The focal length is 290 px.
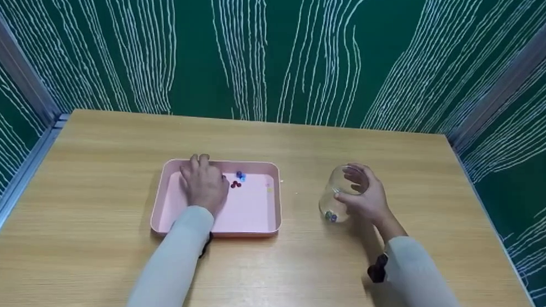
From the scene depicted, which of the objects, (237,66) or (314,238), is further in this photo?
(237,66)

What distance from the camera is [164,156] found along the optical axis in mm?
750

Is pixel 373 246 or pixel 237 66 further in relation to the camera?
pixel 237 66

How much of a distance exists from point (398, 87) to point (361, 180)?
1.033 feet

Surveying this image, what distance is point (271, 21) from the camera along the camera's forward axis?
2.094 feet

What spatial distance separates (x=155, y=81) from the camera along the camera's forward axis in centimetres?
76.1

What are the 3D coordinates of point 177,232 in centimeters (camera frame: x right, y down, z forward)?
(-15.7, 12.9, 47.9)

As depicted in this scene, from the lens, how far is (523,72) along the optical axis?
0.722 m

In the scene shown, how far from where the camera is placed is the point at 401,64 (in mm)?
726

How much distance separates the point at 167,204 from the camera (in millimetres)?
658

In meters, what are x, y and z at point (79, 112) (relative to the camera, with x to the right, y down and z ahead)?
(-0.523, -0.110, 0.809)

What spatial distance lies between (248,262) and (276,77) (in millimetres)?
451

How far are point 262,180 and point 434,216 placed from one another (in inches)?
17.21

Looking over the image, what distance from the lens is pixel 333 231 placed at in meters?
0.658

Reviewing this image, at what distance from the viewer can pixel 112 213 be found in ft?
2.111

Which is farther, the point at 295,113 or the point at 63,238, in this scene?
the point at 295,113

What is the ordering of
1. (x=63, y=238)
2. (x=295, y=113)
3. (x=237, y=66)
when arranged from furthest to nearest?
1. (x=295, y=113)
2. (x=237, y=66)
3. (x=63, y=238)

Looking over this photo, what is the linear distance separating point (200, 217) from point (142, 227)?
7.11 inches

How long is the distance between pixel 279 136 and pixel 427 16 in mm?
447

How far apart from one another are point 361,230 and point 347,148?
0.823 feet

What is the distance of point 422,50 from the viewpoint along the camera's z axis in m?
0.694

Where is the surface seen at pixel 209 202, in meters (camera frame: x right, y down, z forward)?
(-0.128, 0.100, 0.594)

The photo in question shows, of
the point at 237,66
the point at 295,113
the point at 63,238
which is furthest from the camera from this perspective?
the point at 295,113
